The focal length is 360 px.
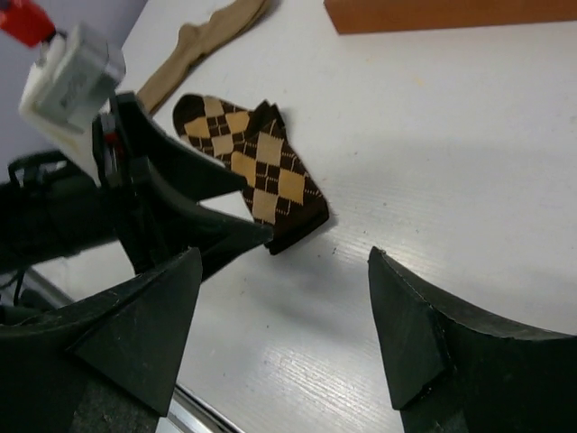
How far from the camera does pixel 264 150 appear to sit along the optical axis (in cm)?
41.3

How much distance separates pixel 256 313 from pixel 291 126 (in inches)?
8.50

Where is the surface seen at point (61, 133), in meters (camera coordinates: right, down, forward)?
(-0.117, -0.041, 0.175)

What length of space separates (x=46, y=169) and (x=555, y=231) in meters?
0.353

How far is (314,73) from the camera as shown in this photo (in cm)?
43.3

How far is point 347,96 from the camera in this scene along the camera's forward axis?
39.5cm

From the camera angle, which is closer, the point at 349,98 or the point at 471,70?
the point at 471,70

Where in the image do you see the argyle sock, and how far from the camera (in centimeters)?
(257, 167), 41.1 centimeters

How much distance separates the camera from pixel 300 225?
13.84 inches

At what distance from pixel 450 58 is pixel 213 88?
33.1cm

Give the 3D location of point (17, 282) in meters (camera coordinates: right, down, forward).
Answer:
(-0.443, 0.108, 0.557)

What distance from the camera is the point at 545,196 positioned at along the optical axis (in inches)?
10.43

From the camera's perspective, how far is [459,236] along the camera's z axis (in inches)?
11.24

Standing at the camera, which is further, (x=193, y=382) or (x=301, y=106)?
(x=301, y=106)

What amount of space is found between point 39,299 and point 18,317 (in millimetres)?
81

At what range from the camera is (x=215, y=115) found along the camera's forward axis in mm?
479

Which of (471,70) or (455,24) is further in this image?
(455,24)

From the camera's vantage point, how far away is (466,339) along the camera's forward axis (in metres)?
0.062
